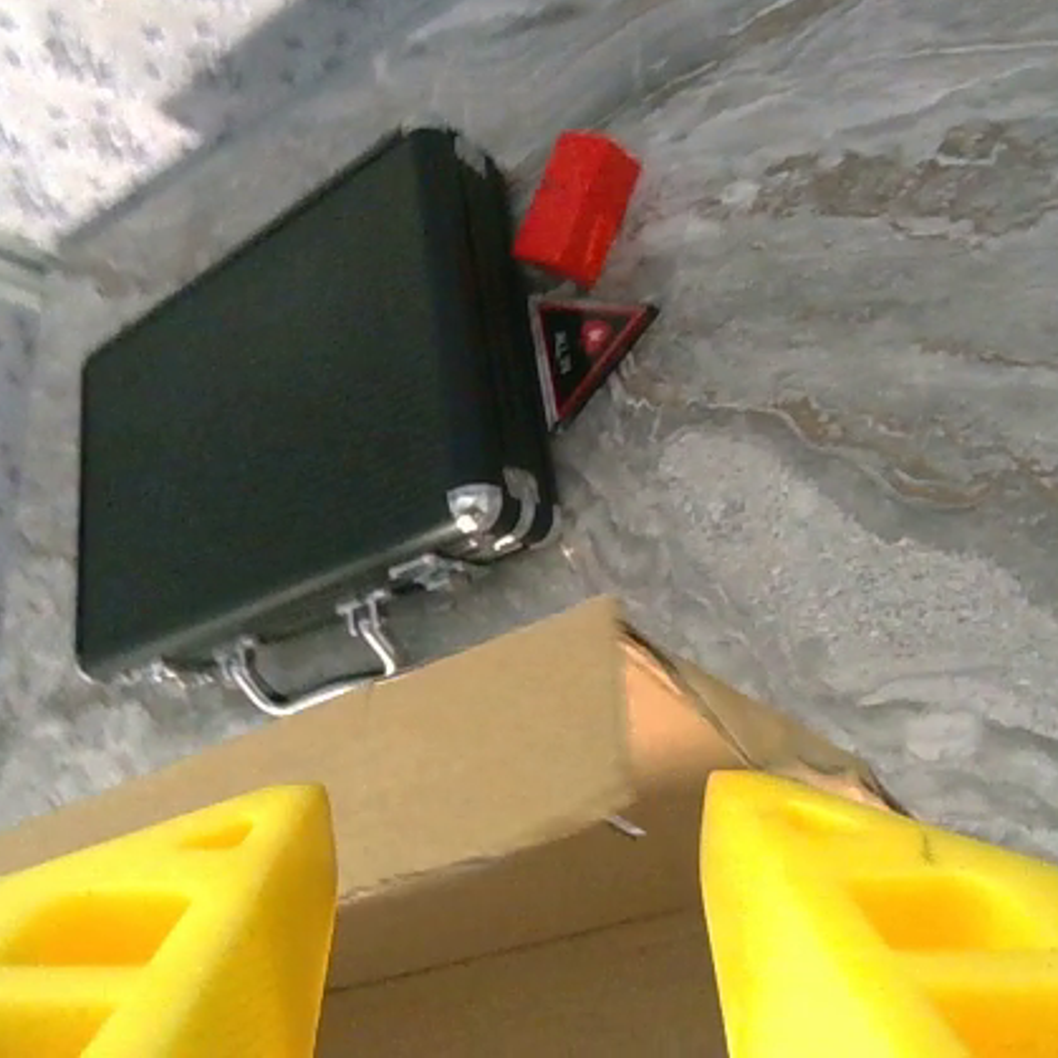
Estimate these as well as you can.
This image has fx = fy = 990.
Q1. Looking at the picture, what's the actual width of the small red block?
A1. 4 centimeters

